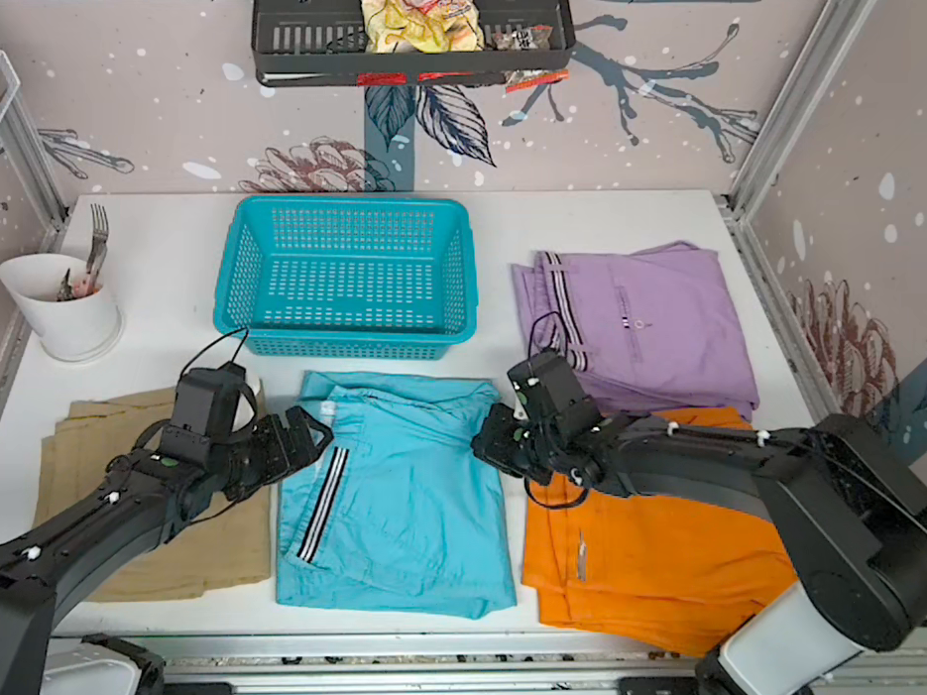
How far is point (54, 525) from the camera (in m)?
0.53
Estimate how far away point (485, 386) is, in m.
0.97
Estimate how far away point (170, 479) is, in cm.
63.8
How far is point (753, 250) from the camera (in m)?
1.23
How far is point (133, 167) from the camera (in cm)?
123.3
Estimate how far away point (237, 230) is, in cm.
107.0
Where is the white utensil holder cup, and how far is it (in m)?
(34, 283), 1.017 m
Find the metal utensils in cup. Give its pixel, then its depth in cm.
(87, 283), 102.0 cm
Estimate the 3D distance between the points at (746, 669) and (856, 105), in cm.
76.0
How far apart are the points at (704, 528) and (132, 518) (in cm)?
64.7
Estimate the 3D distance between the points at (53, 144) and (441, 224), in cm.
65.2
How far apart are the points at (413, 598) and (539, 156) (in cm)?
73.9
